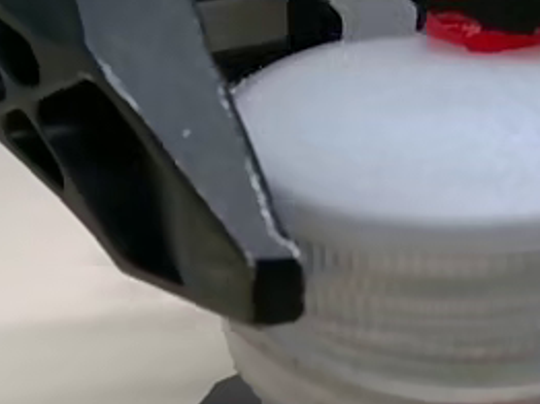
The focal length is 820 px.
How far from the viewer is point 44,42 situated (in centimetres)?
6.4

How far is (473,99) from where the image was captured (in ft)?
0.190

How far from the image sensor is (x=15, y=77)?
0.233 feet

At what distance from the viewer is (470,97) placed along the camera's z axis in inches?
2.29

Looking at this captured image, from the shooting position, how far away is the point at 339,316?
0.168 feet

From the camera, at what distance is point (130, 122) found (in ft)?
0.194

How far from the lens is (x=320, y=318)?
0.052m

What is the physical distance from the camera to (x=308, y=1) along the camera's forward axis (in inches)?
4.41

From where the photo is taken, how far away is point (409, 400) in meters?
0.051
